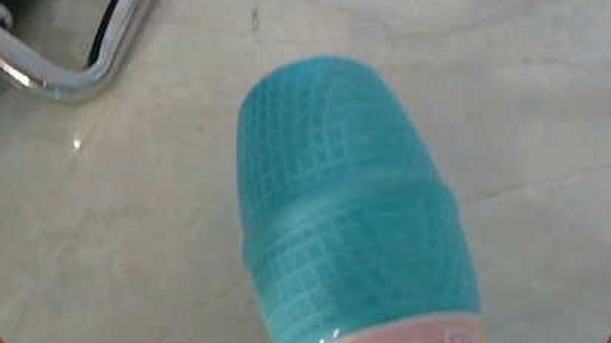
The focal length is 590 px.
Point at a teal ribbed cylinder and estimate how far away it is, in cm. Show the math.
Location: (353, 281)
Edges: (266, 324), (472, 266)
Size in the image = √((472 − 266)² + (324 − 266)²) = 214 px
Physical size ≈ 3.9 cm
Depth = focal length × physical size ÷ size in the image = 590 × 3.9 ÷ 214 = 10.8 cm
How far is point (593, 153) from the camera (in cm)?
16.0
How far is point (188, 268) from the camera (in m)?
0.145
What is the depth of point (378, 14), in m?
0.194
